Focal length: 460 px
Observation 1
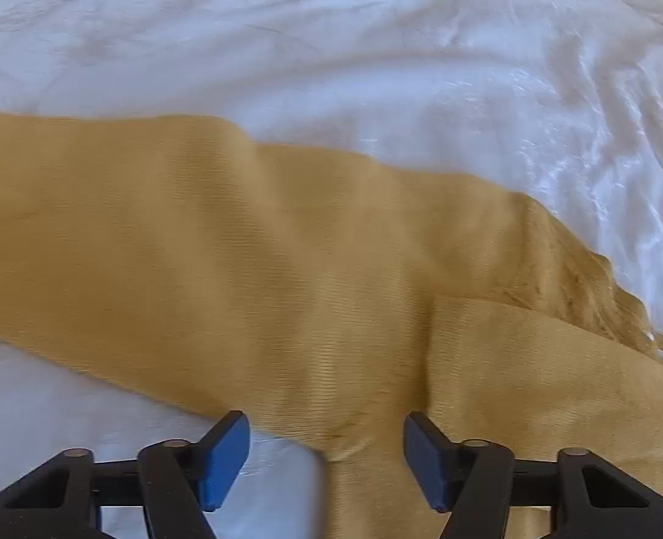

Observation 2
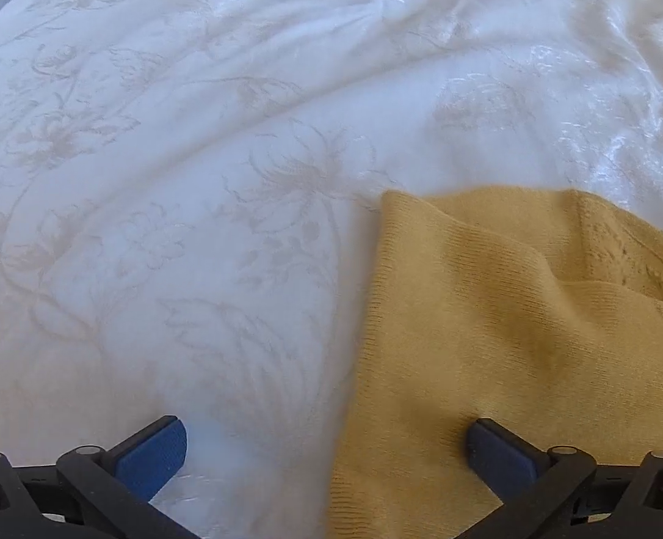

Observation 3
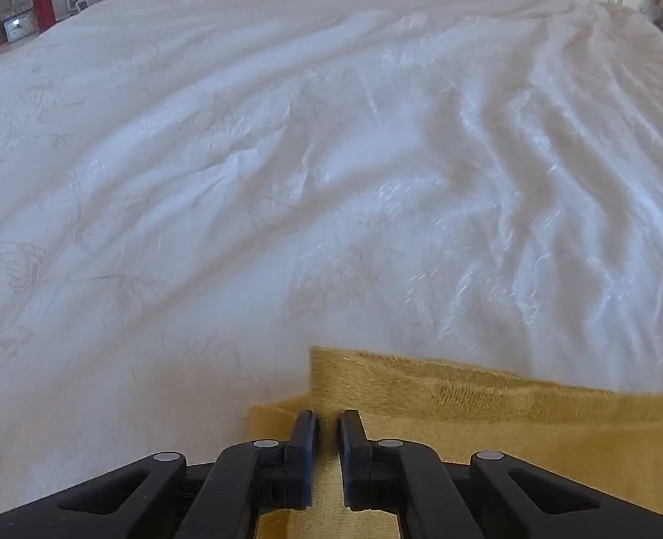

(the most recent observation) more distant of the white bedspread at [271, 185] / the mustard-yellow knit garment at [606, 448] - the white bedspread
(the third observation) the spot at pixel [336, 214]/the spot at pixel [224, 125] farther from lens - the spot at pixel [224, 125]
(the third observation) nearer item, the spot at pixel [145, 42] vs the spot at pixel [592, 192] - the spot at pixel [592, 192]
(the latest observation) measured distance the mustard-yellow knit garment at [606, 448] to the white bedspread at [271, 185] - 28.0 cm
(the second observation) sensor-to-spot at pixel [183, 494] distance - 12.3 cm
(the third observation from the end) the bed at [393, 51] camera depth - 29.9 cm
